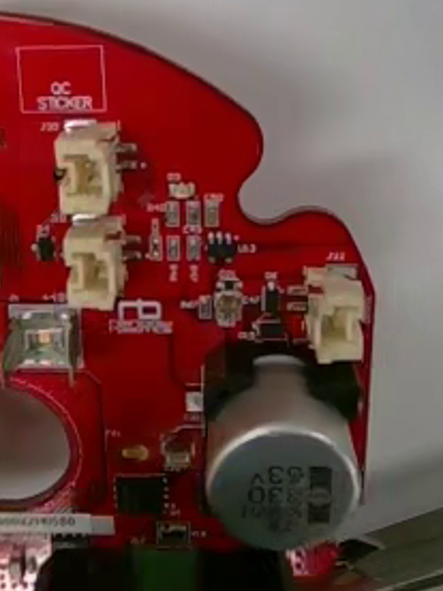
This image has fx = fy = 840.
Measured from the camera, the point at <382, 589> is 5.7 inches away.
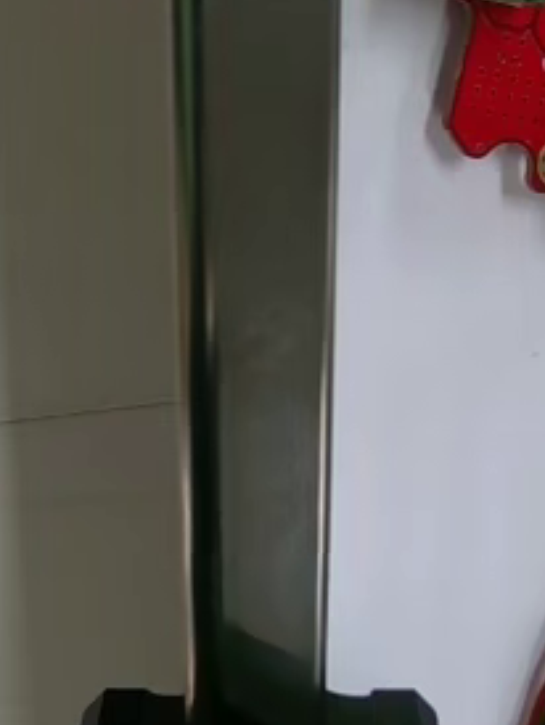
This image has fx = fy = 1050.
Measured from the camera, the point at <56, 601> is 6.3 inches away.
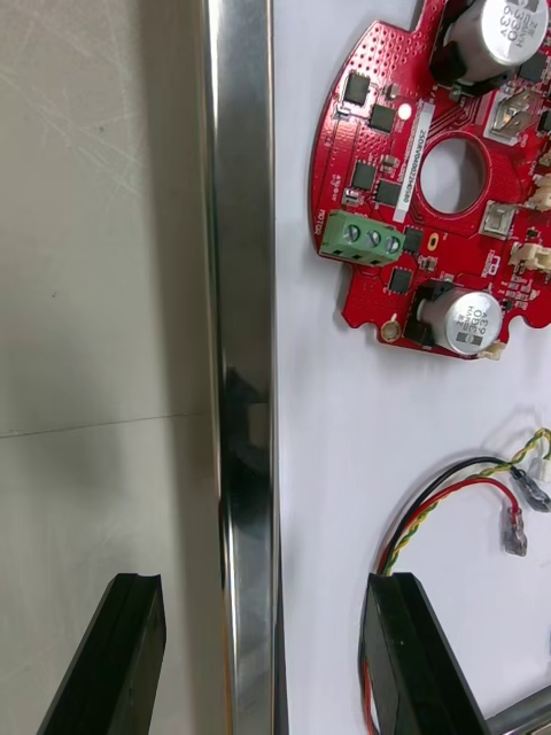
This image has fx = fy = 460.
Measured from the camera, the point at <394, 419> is 5.7 inches away.
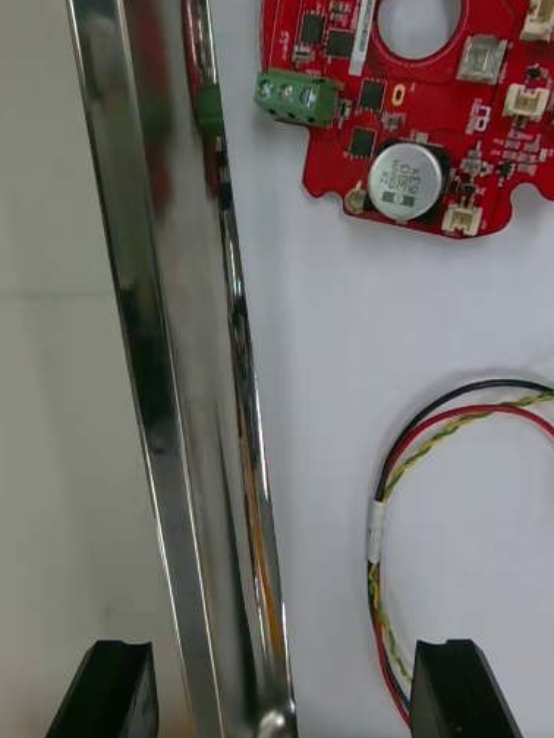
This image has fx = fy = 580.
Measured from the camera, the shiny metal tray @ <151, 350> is 5.6 inches away.
